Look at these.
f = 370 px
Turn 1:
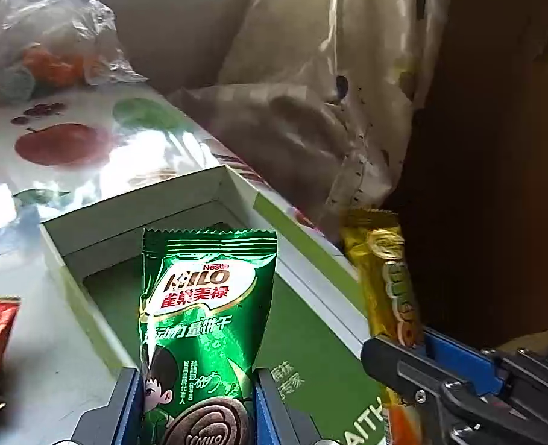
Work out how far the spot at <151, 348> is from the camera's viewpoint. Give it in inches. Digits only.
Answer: 4.5
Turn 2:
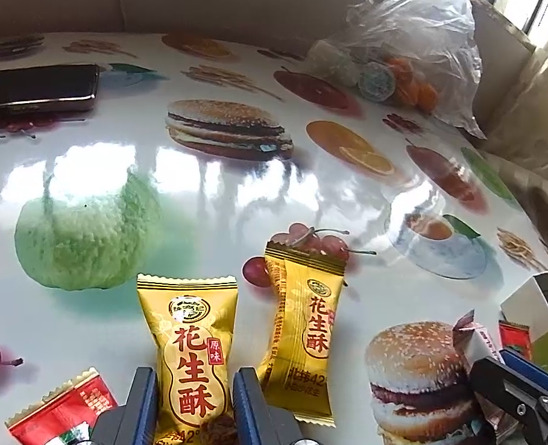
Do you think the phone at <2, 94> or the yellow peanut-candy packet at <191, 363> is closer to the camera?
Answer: yellow peanut-candy packet
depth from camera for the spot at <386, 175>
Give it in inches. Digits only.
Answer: 11.6
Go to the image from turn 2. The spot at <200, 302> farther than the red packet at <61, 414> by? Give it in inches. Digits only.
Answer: 1.4
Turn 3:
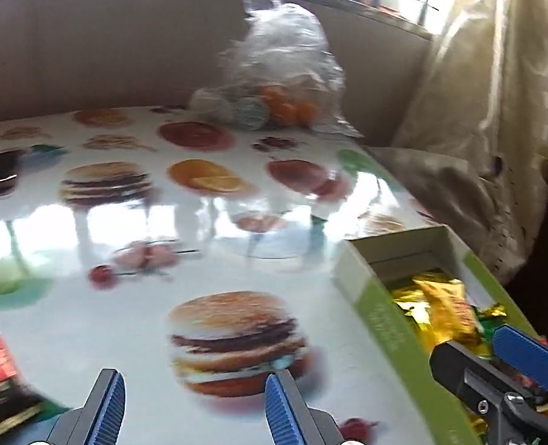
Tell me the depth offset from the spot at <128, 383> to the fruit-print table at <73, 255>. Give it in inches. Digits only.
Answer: 2.7
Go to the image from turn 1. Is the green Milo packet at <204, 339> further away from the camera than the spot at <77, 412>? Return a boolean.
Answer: False
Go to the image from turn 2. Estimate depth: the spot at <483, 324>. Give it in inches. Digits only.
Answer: 8.5
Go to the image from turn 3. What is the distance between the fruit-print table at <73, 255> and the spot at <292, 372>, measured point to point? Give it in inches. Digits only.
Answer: 7.4
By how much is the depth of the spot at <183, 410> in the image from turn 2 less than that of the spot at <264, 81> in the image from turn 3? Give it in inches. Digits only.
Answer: 15.3
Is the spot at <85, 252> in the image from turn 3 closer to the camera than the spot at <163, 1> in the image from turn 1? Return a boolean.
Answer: True
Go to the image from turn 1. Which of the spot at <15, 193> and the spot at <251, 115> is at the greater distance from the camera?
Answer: spot at <251, 115>
